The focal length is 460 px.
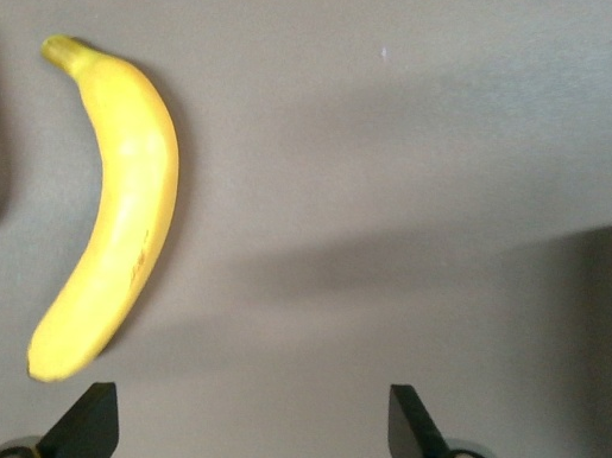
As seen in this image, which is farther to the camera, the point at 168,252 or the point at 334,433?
the point at 334,433

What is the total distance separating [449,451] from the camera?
11.4cm

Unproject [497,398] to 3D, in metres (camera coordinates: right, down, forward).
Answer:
(0.118, 0.105, 0.288)

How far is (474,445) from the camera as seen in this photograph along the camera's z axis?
0.961ft

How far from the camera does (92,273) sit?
9.01 inches

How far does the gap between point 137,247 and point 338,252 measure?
0.367 ft

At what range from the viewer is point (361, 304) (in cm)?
27.6

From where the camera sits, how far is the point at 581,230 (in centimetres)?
27.2

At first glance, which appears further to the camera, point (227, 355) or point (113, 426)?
point (227, 355)

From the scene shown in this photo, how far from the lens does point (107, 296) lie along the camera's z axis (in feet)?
0.760

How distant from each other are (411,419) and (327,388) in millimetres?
164

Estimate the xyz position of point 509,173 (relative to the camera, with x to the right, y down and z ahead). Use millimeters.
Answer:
(114, -31, 266)

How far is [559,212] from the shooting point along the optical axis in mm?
270

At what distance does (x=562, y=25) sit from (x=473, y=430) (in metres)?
0.241

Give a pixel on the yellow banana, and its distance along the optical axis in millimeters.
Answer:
(117, 220), 224 millimeters

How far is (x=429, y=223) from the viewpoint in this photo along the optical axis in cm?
26.9

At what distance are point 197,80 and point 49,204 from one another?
0.113 meters

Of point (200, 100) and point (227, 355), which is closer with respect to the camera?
point (200, 100)
